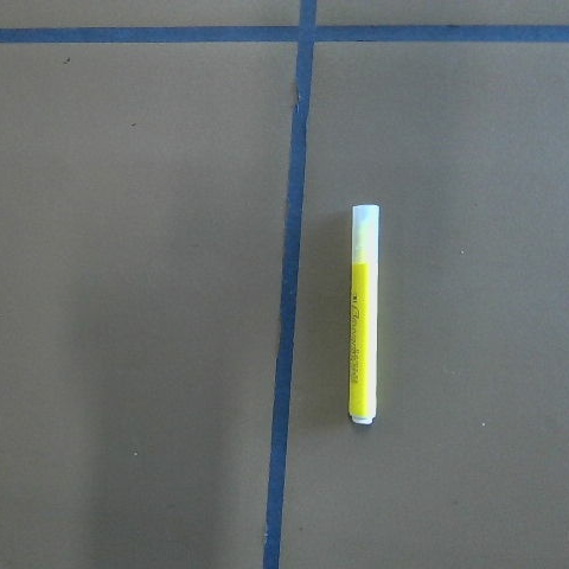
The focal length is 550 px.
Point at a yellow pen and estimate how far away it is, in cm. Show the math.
Position in the image: (363, 346)
Edges: (362, 423), (365, 205)
Span in pixels = sqrt((365 - 362)^2 + (423 - 205)^2) = 218 px
Actual span: about 13.2 cm
Depth = focal length * actual span / span in pixels = 550 * 13.2 / 218 = 33.3 cm
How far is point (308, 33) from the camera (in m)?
0.350
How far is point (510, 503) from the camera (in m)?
0.330
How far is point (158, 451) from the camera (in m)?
0.362
